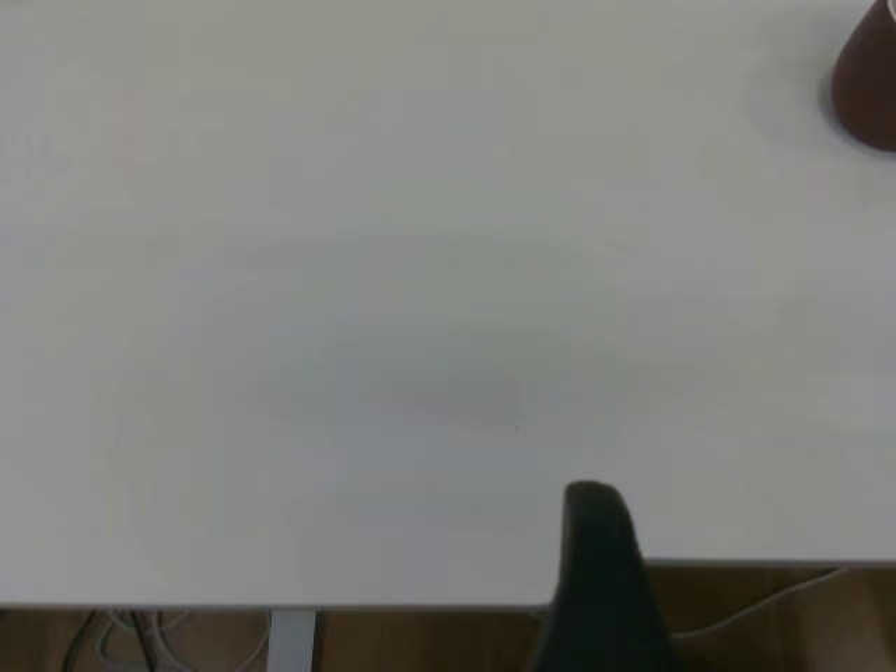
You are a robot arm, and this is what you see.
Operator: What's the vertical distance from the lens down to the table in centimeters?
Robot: 45.9
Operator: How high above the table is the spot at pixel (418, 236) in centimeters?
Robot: 0.0
